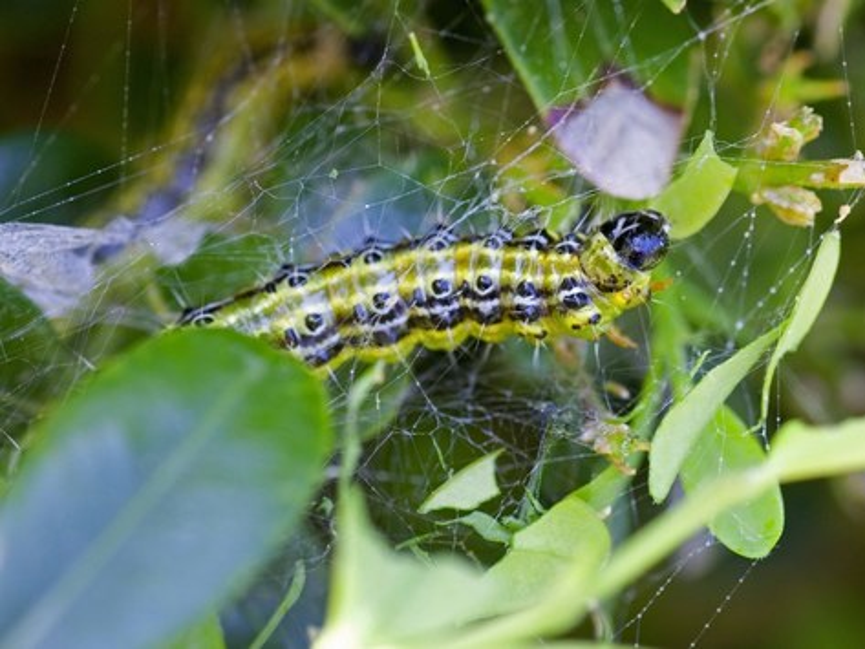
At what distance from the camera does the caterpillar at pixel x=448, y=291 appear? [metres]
0.105 m.
